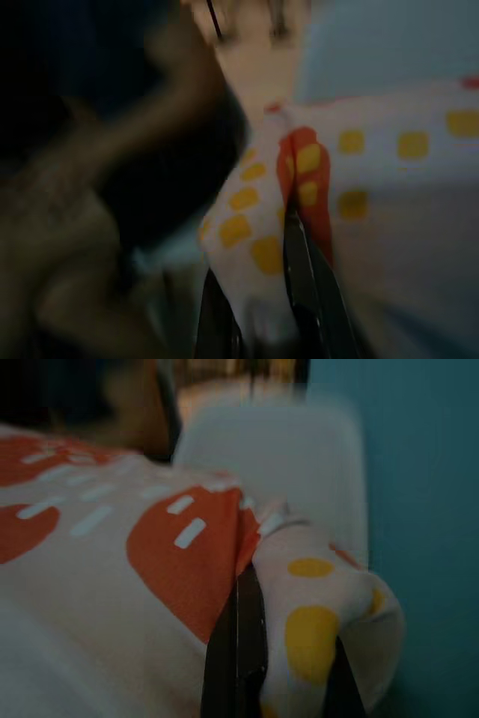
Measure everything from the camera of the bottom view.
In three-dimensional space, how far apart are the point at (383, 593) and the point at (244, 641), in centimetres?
Roughly 4.0 cm.

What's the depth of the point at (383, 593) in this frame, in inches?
About 3.2 in.

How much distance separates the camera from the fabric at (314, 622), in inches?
About 2.4 in from the camera.

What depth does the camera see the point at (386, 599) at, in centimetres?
8.1 cm from the camera.

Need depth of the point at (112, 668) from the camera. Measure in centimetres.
The depth is 8.4 cm.

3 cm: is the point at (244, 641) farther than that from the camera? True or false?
True

